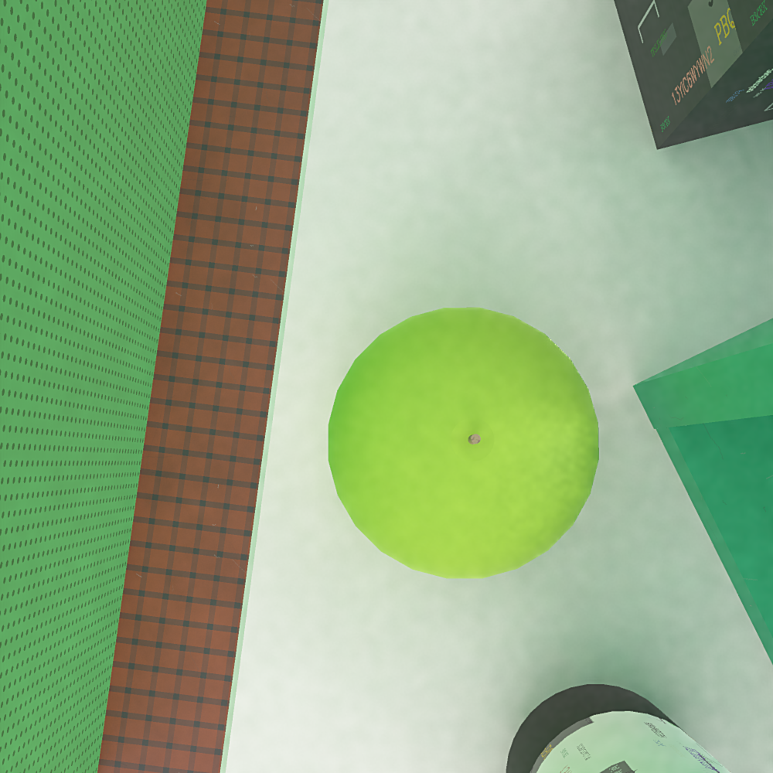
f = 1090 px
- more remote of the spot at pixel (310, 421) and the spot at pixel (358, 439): spot at pixel (310, 421)
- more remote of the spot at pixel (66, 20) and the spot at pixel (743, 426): spot at pixel (66, 20)
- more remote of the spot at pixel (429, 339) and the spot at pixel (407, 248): spot at pixel (407, 248)
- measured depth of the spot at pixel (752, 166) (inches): 14.7
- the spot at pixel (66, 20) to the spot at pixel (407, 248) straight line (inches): 18.7
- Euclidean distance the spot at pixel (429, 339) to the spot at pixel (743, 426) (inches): 4.5
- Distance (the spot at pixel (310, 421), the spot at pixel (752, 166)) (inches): 6.8
